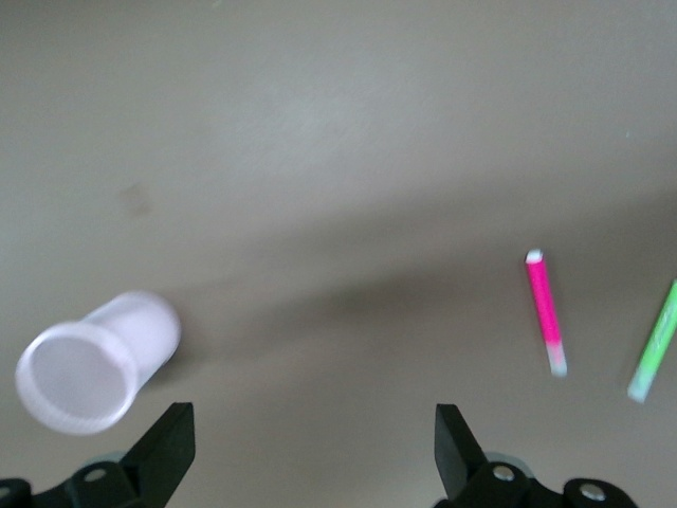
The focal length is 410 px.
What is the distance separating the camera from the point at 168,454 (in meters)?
0.13

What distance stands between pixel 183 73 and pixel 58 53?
0.351 ft

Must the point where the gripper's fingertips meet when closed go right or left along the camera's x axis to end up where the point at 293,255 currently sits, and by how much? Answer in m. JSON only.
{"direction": "left", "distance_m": 0.036}

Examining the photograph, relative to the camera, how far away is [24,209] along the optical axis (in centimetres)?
38.4

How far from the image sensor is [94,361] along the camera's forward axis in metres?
0.34

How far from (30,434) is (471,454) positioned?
0.52 metres

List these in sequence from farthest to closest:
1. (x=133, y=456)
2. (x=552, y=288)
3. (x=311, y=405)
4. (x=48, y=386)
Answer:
(x=311, y=405) → (x=552, y=288) → (x=48, y=386) → (x=133, y=456)

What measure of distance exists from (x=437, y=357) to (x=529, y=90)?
267mm

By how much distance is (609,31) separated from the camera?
1.131 feet

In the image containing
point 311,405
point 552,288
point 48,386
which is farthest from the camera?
point 311,405

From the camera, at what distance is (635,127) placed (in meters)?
0.36

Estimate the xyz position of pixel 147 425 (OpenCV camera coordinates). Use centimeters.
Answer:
(-21.3, 18.3, 44.5)

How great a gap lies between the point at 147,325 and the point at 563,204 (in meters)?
0.41

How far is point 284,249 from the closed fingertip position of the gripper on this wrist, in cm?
24.5

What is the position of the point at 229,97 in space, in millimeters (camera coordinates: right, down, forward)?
(-99, -141, 359)

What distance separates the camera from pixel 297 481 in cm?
46.3

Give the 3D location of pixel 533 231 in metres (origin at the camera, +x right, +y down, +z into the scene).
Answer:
(0.184, -0.026, 0.392)

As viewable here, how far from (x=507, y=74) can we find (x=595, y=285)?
0.22 metres

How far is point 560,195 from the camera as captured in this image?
1.252 ft

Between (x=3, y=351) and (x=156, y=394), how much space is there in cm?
16.1

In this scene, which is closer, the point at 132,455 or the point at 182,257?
the point at 132,455

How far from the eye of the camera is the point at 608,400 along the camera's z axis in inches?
17.25

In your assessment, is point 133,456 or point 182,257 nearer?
point 133,456

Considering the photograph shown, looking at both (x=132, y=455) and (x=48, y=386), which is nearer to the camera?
(x=132, y=455)

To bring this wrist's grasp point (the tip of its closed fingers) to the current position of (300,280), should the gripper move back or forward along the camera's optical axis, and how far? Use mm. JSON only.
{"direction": "forward", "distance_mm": 238}

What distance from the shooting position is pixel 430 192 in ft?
1.25

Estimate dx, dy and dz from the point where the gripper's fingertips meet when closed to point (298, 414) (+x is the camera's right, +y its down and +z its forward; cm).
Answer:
(-3.6, 10.5, 27.6)
